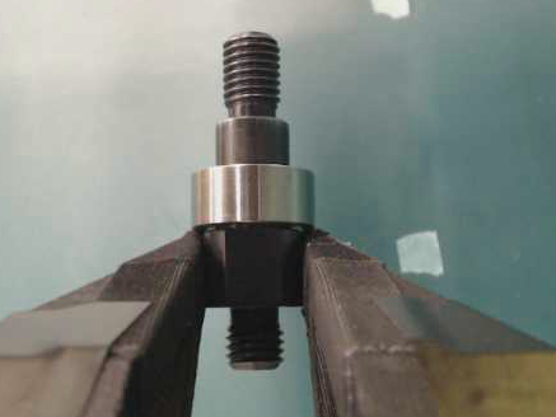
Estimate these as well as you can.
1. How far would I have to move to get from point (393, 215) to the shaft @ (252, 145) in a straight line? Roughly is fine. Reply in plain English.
My estimate is 9 cm.
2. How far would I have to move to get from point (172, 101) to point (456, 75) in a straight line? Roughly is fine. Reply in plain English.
My estimate is 9 cm.
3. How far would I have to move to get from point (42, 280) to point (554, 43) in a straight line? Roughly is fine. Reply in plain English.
My estimate is 17 cm.
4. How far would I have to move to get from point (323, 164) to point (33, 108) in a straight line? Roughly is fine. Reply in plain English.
My estimate is 10 cm.
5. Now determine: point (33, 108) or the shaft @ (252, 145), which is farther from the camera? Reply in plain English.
Point (33, 108), by depth.
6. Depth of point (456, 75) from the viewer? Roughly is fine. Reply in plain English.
Approximately 25 cm.
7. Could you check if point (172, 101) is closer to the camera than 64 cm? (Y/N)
Y
